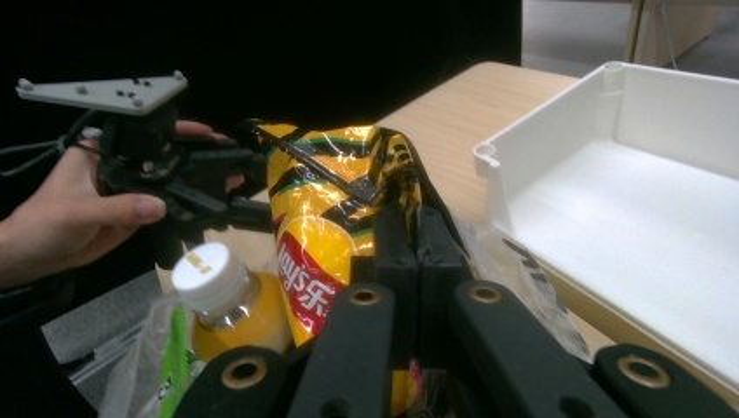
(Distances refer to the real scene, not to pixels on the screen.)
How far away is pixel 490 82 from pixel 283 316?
51.0cm

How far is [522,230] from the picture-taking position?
345mm

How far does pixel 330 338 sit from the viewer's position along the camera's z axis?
6.1 centimetres

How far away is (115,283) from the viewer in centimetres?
133.6

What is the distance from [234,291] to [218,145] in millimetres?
176

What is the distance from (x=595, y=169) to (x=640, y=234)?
9.0 cm

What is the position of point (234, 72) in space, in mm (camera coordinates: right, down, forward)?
(-399, -407, 1117)

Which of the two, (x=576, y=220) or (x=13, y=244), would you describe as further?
(x=576, y=220)

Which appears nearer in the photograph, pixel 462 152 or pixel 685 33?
pixel 462 152

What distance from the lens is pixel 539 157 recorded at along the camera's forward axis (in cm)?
36.7

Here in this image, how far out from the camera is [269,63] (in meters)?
1.17

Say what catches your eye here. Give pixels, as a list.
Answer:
- chip bag [337, 204]

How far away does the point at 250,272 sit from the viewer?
0.19m

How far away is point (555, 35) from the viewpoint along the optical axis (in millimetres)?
2037

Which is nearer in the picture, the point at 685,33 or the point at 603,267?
the point at 603,267

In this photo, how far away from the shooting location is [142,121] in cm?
25.2

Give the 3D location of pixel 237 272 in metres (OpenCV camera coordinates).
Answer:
(-0.061, 0.029, 0.177)

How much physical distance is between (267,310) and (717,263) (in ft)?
1.04
